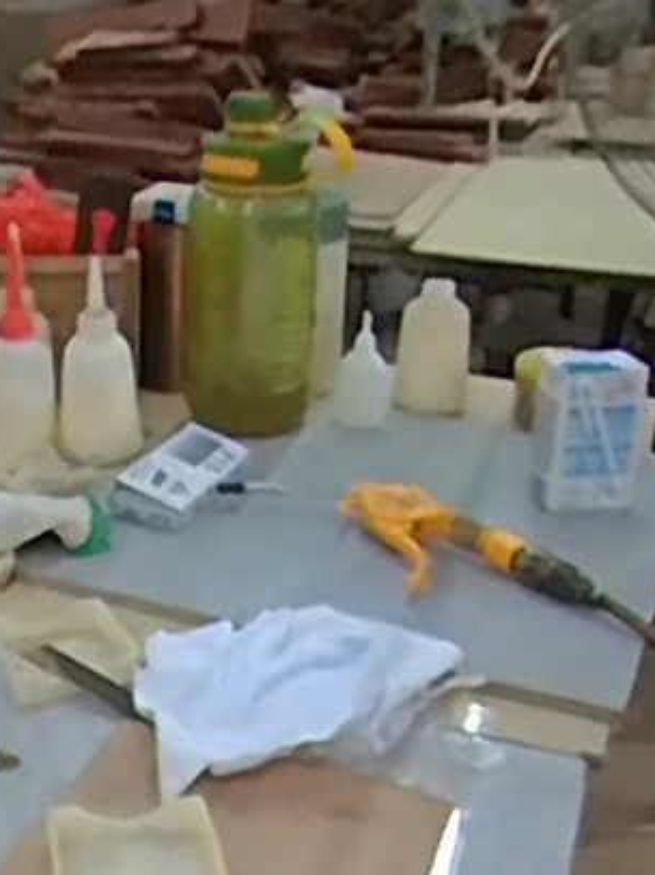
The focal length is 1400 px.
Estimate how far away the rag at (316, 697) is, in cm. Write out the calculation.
Edge pixels: (144, 714), (459, 647)
Real span ≈ 17.9 cm
Span in the image = √((459 - 144)² + (714 - 647)²) = 322 px
Depth = focal length × real span / span in the image = 1400 × 17.9 / 322 = 77.8 cm
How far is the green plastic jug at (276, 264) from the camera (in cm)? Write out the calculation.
Edge pixels: (272, 93), (214, 430)
Real span ≈ 27.5 cm
Span in the image = √((272 - 214)² + (430 - 93)²) = 342 px
Depth = focal length × real span / span in the image = 1400 × 27.5 / 342 = 112.6 cm
